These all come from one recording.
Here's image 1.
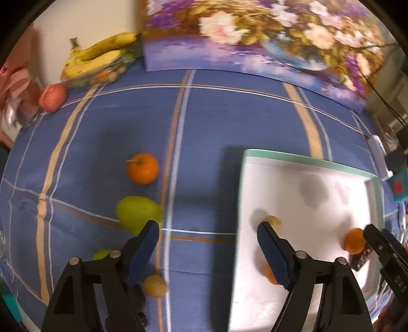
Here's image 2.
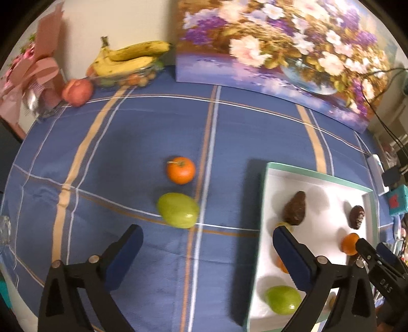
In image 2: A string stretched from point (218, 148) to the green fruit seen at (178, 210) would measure 11.6 cm.
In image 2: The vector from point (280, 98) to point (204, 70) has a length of 18.8 cm.
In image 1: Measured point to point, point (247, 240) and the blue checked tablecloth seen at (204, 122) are 15.9 cm apart.
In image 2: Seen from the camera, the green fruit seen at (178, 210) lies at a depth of 16.4 cm.
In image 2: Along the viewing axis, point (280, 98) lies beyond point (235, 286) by 14.7 cm.
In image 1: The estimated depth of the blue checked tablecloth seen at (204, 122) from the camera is 20.6 cm.
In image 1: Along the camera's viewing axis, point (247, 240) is 15.6 cm out.
